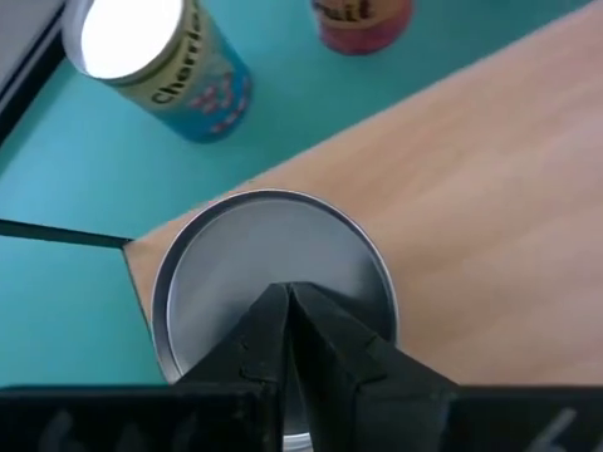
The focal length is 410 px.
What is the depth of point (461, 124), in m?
0.186
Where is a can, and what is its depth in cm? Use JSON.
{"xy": [362, 24], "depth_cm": 22.0}
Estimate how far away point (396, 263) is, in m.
0.189
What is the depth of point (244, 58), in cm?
27.6
